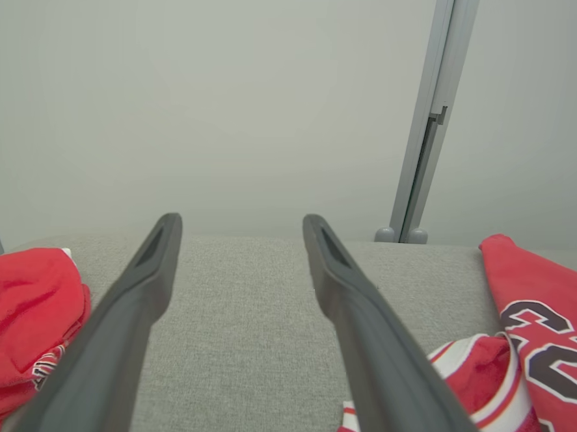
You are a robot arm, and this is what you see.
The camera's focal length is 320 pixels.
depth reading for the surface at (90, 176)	652mm
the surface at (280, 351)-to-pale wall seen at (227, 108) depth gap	347mm
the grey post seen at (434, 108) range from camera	623mm
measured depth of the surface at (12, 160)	628mm
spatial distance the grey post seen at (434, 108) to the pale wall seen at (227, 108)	394mm
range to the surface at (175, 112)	598mm
